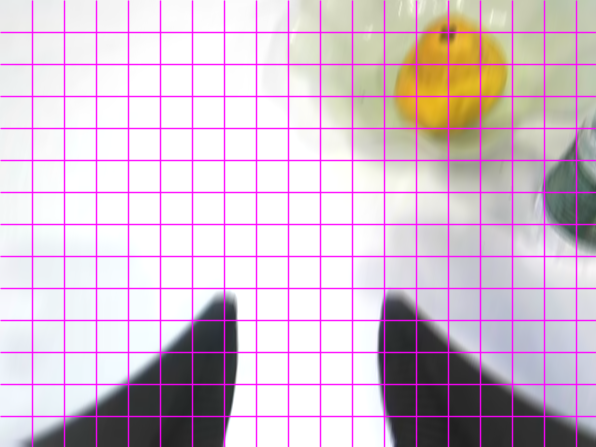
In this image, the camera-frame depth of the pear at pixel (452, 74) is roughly 284 mm.
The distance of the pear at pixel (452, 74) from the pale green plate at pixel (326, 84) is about 85 mm.
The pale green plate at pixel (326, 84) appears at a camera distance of 324 mm.
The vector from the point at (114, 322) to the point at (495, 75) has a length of 301 mm.
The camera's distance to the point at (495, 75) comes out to 297 mm.
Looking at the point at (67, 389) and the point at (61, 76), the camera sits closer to the point at (67, 389).
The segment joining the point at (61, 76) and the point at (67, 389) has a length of 282 mm.
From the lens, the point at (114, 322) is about 314 mm away.
